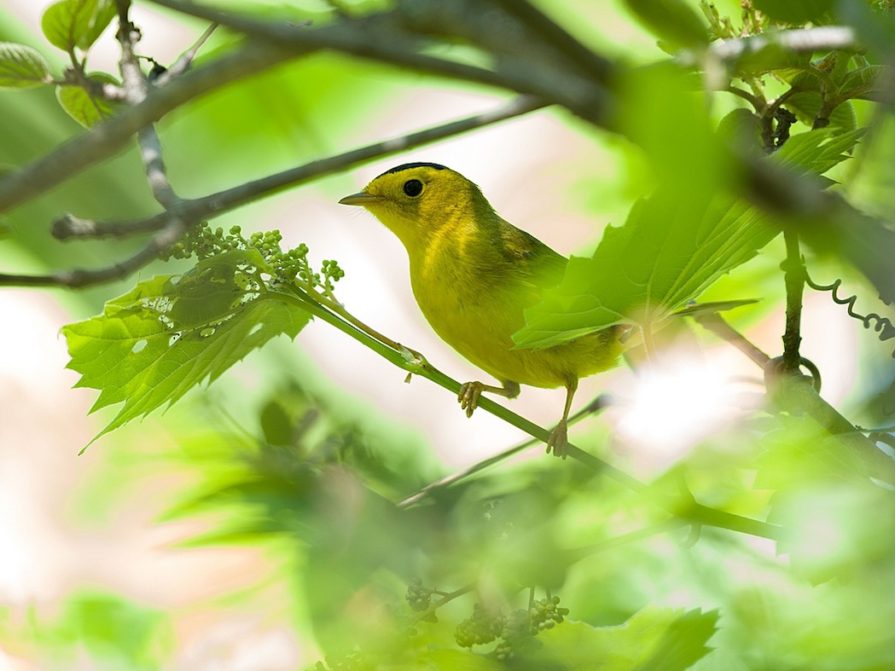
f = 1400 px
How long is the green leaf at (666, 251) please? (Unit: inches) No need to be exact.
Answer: 4 inches
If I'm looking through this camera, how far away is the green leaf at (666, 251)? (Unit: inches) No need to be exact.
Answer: 12 inches
